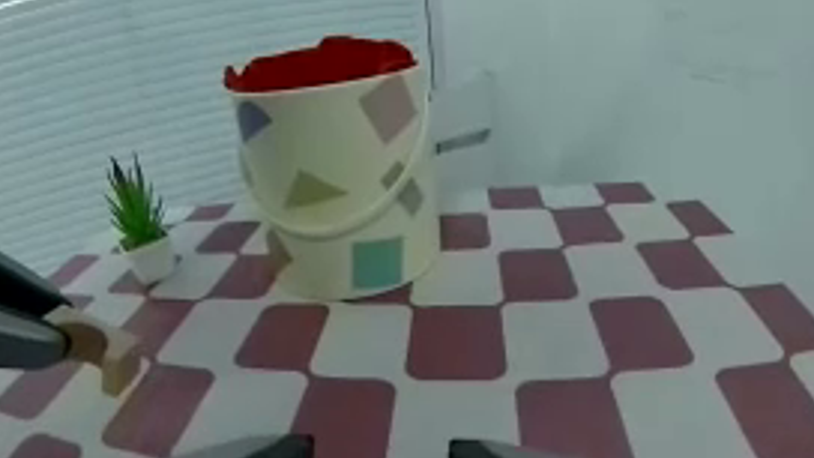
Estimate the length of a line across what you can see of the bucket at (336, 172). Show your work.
Real size ≈ 16.2 cm
Edge pixels: (247, 187), (432, 149)
Size in pixels = √((432 − 247)² + (187 − 149)²) = 189 px
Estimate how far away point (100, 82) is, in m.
0.648
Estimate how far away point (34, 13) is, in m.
0.564
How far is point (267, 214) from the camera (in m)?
0.388
